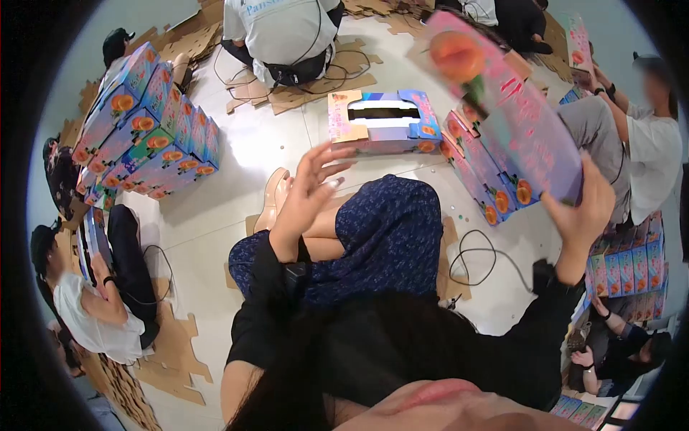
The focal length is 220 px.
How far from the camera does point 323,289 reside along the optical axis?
1.781 ft

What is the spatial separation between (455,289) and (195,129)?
111.2 centimetres

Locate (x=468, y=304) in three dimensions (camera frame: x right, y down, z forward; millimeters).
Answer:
(370, 318, 655)

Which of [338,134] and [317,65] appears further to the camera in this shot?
[317,65]

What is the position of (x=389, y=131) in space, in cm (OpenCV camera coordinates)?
(9.4, -27.6, 71.0)

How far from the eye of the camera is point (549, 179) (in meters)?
0.217

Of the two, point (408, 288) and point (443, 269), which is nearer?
point (408, 288)

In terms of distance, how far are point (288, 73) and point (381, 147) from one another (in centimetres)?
49.7

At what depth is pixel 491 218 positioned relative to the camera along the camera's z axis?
0.718 metres

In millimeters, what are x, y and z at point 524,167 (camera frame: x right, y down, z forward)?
(220, -62, 234)

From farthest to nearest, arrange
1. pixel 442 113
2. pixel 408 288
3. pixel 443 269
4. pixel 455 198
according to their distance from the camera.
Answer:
pixel 442 113, pixel 455 198, pixel 443 269, pixel 408 288

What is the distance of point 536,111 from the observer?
179 millimetres

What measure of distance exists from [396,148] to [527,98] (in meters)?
0.614

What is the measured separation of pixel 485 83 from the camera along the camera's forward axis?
197 mm

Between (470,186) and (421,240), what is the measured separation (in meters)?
0.395

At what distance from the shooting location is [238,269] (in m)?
0.485

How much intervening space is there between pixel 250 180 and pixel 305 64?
20.83 inches

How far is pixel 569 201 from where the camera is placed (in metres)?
0.207

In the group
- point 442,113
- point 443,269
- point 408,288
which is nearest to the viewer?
point 408,288

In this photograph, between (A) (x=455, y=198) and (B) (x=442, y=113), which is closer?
(A) (x=455, y=198)

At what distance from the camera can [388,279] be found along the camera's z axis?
1.679 feet

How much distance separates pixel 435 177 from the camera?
2.591 ft

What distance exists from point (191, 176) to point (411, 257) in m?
0.894
